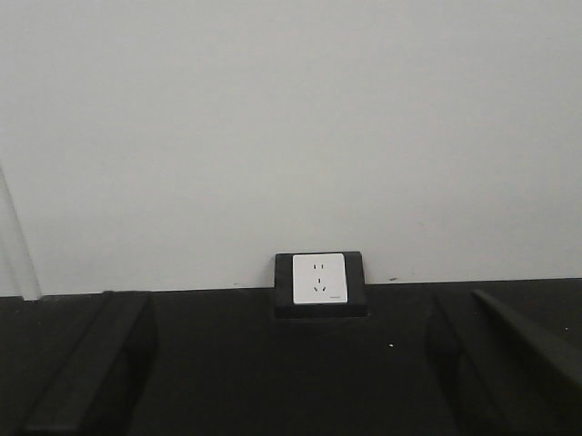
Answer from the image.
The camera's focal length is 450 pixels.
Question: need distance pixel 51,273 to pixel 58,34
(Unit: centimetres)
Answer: 40.5 centimetres

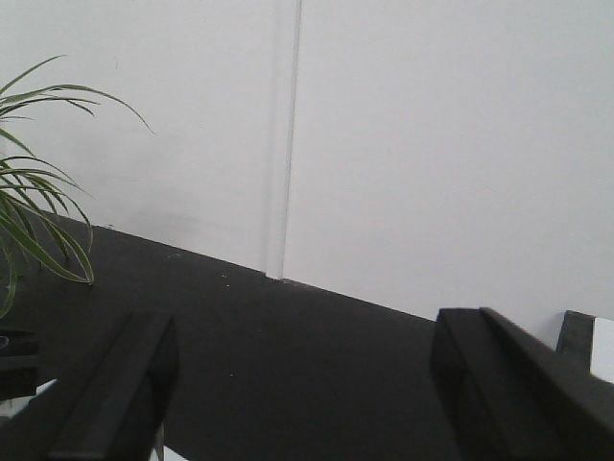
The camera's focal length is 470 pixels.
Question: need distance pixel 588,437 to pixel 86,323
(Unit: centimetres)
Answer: 64.9 centimetres

